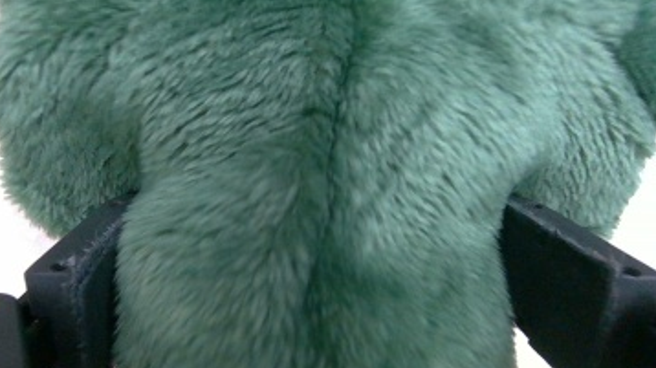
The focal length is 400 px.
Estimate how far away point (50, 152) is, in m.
0.089
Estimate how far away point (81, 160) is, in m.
0.090
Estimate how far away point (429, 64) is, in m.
0.079
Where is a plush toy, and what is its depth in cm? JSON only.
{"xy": [325, 178], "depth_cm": 7.5}
